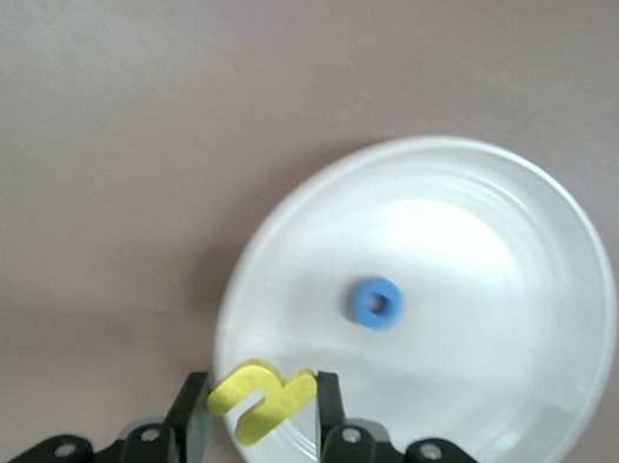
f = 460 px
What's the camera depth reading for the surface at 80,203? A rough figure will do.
about 202 mm
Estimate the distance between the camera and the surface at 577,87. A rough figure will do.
about 240 mm
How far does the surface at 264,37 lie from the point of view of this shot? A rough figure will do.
about 207 mm
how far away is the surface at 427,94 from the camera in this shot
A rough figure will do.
about 225 mm
